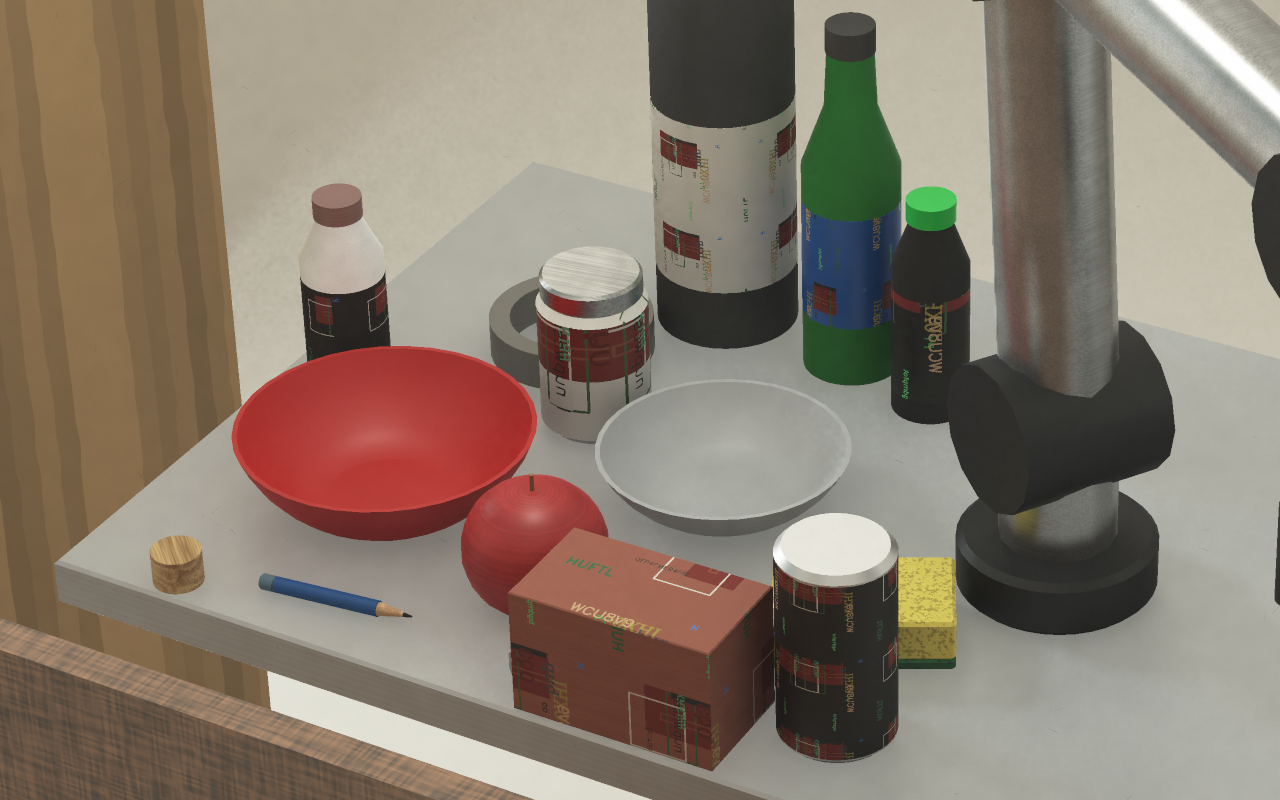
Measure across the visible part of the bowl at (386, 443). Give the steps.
Physical size ≈ 17.3 cm
Endpoints: (232, 443), (531, 443)
Size in pixels = 531 - 232 = 299 px
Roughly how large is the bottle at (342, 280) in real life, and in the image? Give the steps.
Physical size ≈ 10.1 cm
Endpoints: (335, 184), (348, 350)
Size in pixels = √((348 - 335)² + (350 - 184)²) = 167 px
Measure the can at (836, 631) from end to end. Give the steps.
Physical size ≈ 13.4 cm
Endpoints: (836, 513), (836, 762)
Size in pixels = 762 - 513 = 249 px
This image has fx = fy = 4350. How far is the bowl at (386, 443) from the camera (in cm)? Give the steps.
Distance from the camera = focal length × physical size / size in pixels = 4350 × 17.3 / 299 = 251.7 cm
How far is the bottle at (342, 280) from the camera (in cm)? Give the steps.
Distance from the camera = focal length × physical size / size in pixels = 4350 × 10.1 / 167 = 263.1 cm
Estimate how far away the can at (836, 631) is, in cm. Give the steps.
Distance from the camera = focal length × physical size / size in pixels = 4350 × 13.4 / 249 = 234.1 cm
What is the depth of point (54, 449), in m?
2.963
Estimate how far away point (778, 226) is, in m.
2.646
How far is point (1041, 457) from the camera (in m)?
2.349
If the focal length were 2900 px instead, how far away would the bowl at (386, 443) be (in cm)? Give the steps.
Distance from the camera = focal length × physical size / size in pixels = 2900 × 17.3 / 299 = 167.8 cm
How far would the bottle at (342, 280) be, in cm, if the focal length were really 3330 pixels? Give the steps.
Distance from the camera = focal length × physical size / size in pixels = 3330 × 10.1 / 167 = 201.4 cm
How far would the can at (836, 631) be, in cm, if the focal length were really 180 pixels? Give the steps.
Distance from the camera = focal length × physical size / size in pixels = 180 × 13.4 / 249 = 9.7 cm
